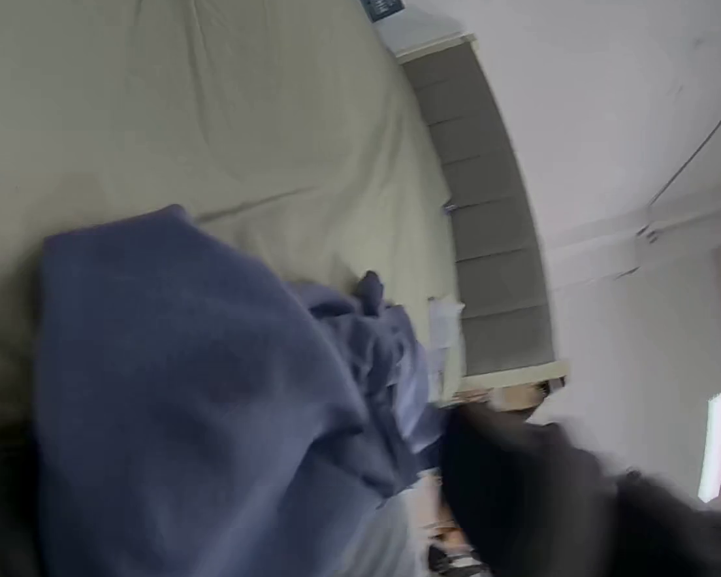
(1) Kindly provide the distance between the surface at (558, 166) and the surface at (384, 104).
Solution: 133.7 cm
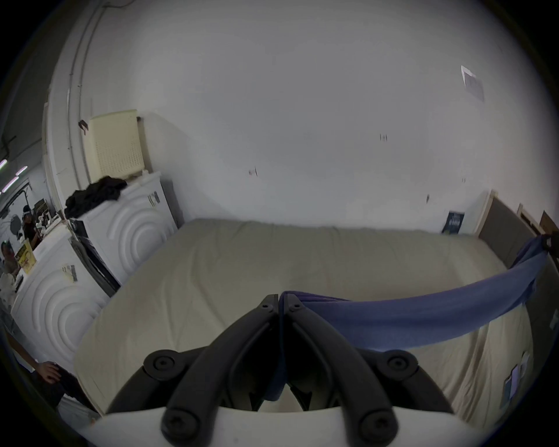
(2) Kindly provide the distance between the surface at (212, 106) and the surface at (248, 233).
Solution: 70.2 cm
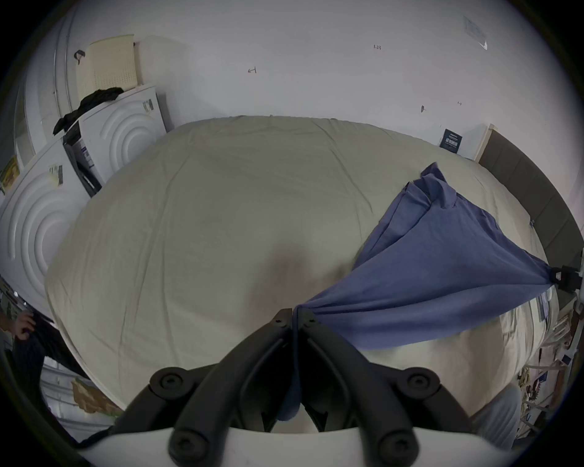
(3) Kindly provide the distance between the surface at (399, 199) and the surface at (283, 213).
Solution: 24.7 cm
